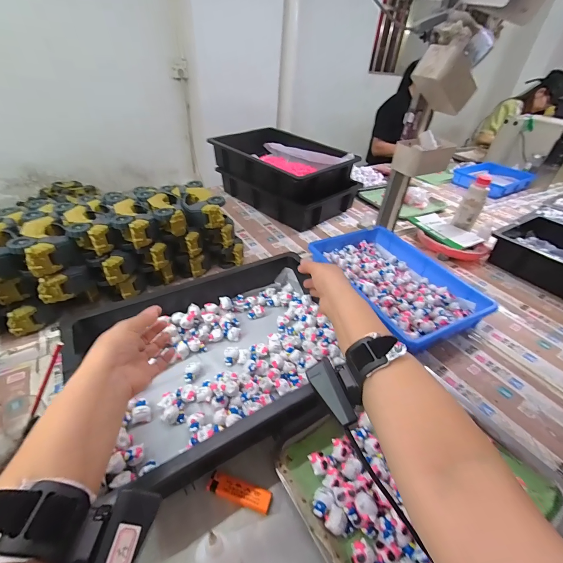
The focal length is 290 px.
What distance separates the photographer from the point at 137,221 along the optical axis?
56.3cm

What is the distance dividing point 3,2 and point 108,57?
1.300 ft

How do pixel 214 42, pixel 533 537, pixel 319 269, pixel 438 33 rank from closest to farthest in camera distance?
pixel 533 537, pixel 319 269, pixel 438 33, pixel 214 42

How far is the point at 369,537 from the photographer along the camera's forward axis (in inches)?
13.27

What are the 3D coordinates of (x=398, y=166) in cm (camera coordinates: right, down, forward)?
(29.3, -28.9, 73.7)

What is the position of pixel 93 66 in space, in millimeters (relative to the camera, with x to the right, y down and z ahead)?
(-976, -1116, 1525)

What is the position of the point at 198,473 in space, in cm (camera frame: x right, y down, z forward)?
(-11.5, 26.8, 41.0)

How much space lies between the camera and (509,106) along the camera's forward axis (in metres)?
1.913

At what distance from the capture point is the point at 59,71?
1474mm

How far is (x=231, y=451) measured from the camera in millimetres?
422

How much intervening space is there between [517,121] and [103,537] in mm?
2017

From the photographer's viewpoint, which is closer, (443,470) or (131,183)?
(443,470)

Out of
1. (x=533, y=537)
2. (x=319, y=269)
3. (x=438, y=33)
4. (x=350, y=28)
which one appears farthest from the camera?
(x=350, y=28)

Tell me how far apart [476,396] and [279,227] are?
646mm

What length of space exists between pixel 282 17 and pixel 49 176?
5.121ft

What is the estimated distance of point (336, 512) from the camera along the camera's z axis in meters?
0.342

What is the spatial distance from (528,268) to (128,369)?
96.2cm

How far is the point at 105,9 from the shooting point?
1423 millimetres

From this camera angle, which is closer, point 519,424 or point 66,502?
point 66,502

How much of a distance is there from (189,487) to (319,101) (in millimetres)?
2356

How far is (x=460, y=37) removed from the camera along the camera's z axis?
56.8 cm

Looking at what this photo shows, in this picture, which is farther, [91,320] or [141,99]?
[141,99]

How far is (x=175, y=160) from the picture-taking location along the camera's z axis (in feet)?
6.253
